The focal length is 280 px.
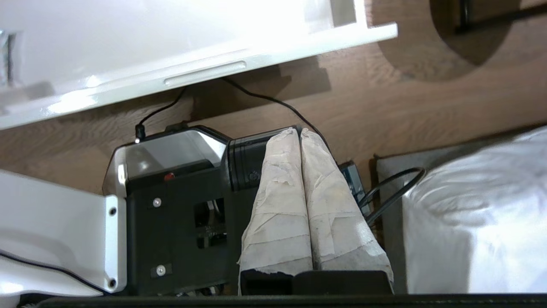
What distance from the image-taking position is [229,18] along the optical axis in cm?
55.7

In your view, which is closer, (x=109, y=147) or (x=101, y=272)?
(x=101, y=272)

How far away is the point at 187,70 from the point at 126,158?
50.0cm

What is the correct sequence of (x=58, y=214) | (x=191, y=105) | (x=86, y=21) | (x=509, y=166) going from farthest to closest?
(x=191, y=105), (x=509, y=166), (x=86, y=21), (x=58, y=214)

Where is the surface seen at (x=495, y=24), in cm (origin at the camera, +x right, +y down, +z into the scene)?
(65.7, -38.7, 80.6)

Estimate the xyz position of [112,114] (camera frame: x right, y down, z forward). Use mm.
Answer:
(-588, -147, 995)

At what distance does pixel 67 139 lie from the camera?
101.6 cm

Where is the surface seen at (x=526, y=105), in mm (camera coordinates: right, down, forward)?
(946, -185, 1017)

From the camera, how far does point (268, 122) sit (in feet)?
3.33

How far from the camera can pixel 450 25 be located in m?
0.94

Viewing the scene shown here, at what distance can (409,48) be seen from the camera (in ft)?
3.12

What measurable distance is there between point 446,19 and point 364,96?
14.62 inches

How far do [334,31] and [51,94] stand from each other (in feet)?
1.98

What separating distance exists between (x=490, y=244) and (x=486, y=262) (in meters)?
0.04

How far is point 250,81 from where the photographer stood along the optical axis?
971mm

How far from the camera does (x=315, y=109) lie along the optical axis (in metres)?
1.00

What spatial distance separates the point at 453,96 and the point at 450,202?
20.50 inches

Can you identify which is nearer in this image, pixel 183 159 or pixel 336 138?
pixel 183 159

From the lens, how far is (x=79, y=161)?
1.04m

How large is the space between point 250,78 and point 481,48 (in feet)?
2.70

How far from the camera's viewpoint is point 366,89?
0.99m

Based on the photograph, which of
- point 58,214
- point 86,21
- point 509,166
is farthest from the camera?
point 509,166

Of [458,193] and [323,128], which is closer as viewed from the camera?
[458,193]
